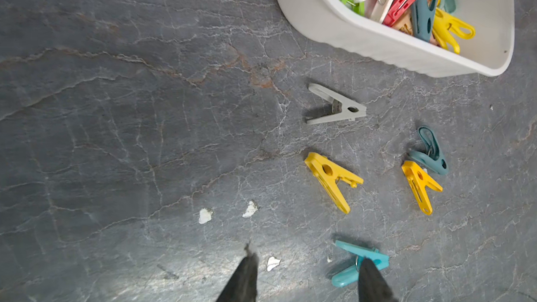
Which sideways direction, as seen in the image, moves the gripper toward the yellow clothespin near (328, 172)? Right.
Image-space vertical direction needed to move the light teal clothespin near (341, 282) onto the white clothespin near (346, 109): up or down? Up.
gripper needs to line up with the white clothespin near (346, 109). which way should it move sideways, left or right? Right.
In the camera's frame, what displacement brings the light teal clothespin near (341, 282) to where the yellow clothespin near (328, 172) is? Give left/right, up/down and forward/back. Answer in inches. Left: 0.4 inches / up: 3.2 inches / forward: 0.0 inches.
